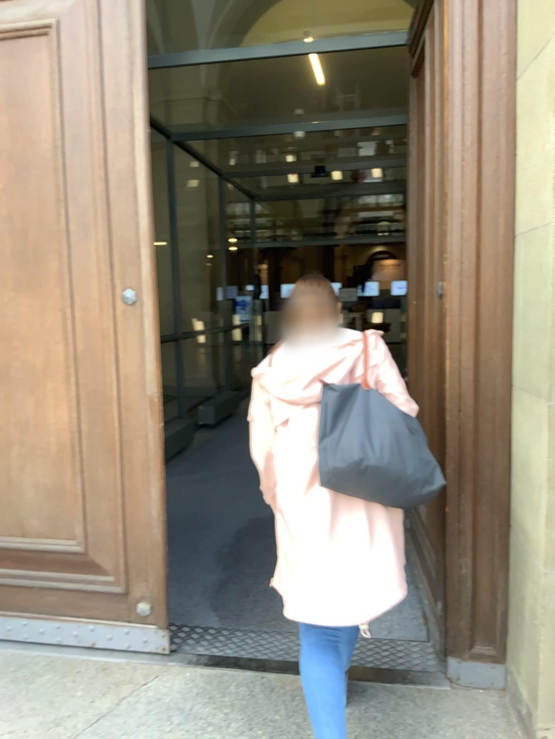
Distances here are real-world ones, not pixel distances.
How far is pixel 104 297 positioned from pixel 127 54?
0.91 meters

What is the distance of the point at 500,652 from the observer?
2.28 meters

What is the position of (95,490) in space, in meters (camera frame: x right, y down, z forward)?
(-0.75, 0.50, 2.54)

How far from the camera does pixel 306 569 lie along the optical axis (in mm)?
1738

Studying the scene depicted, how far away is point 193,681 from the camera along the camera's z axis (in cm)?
238

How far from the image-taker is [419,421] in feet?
7.97

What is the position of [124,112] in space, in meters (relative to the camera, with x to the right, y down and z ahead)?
(-0.58, -0.96, 2.33)

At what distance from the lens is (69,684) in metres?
2.38

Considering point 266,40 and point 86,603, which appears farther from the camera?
point 266,40

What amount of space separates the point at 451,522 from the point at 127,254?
1.58 m

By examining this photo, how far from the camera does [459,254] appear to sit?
2160mm

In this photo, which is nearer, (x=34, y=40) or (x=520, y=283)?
(x=520, y=283)

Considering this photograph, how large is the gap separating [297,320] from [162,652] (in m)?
1.51

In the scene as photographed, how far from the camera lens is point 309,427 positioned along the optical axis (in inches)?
72.6

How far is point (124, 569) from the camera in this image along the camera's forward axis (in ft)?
8.38

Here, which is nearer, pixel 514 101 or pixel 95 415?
pixel 514 101

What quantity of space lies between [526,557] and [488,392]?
0.56 meters

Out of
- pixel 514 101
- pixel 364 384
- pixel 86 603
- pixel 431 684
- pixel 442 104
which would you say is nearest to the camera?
pixel 364 384

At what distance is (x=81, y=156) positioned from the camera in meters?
2.40

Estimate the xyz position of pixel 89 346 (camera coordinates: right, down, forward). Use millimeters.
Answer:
(-752, -83, 2475)

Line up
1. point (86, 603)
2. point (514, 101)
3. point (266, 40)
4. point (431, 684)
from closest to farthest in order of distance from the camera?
point (514, 101) < point (431, 684) < point (86, 603) < point (266, 40)

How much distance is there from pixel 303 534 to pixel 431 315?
104 centimetres

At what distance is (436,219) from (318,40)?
263 cm
